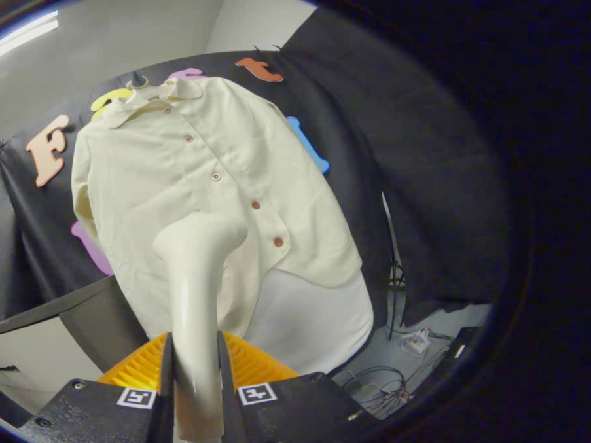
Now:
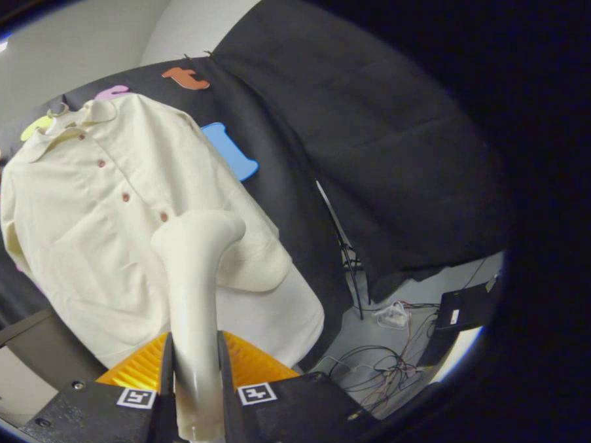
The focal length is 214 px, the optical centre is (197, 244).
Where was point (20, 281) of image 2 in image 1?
[71, 246]
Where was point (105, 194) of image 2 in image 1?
[192, 169]
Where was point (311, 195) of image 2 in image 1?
[375, 206]
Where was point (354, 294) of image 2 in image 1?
[390, 314]
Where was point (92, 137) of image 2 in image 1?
[179, 111]
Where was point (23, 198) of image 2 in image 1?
[99, 162]
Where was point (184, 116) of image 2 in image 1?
[272, 106]
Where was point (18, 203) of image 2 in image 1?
[94, 167]
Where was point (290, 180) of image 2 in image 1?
[358, 186]
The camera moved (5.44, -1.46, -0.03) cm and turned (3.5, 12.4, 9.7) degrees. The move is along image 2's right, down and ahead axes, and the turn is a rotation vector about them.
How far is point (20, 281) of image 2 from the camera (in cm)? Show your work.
In image 1: (71, 246)
Lens distortion: too large to triangulate
Estimated depth: about 58.7 cm
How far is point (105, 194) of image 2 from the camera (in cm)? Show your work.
In image 1: (192, 169)
Lens distortion: too large to triangulate
Estimated depth: about 32.7 cm
